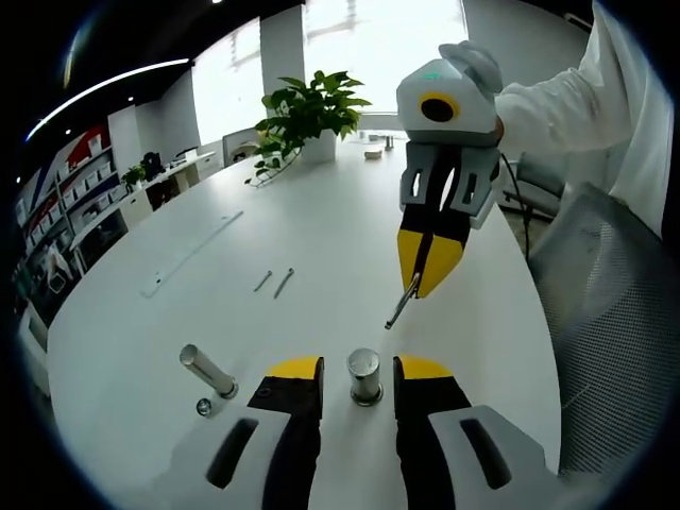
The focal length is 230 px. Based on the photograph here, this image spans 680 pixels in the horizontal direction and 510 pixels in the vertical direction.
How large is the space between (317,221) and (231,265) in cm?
17.1

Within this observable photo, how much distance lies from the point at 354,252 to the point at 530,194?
1.67m

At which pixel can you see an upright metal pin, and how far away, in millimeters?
(363, 374), 118 millimeters

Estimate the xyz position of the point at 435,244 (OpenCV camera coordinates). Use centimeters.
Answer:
(5.6, -1.0, 15.2)

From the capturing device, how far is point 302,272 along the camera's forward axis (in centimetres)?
29.3

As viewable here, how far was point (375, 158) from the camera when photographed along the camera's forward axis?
78.2 cm

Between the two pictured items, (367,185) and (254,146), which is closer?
(367,185)

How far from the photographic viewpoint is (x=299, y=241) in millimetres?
353

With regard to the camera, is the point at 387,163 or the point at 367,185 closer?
the point at 367,185

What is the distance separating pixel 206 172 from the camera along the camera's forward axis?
2441 mm

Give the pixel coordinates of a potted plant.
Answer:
(313, 106)

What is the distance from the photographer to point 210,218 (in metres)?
0.48

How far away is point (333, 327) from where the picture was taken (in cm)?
22.1

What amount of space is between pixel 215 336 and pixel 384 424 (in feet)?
0.66

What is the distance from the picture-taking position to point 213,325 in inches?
8.77

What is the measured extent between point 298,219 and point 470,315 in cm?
33.6

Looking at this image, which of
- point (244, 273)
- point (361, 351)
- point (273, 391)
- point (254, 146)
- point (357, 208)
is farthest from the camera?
point (254, 146)

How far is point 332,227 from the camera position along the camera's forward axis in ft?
1.25

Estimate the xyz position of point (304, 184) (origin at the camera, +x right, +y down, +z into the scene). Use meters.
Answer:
(-0.140, -0.208, 0.587)
